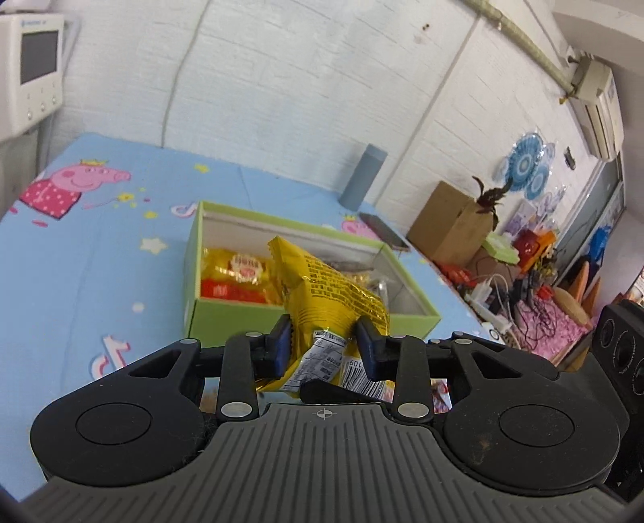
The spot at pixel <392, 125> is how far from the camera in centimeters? 80
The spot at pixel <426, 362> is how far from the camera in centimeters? 8
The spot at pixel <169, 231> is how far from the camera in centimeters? 39
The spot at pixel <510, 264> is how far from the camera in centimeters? 116
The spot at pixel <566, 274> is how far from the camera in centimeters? 238
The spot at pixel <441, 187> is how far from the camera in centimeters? 100
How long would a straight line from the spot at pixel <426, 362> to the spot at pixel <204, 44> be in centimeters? 70
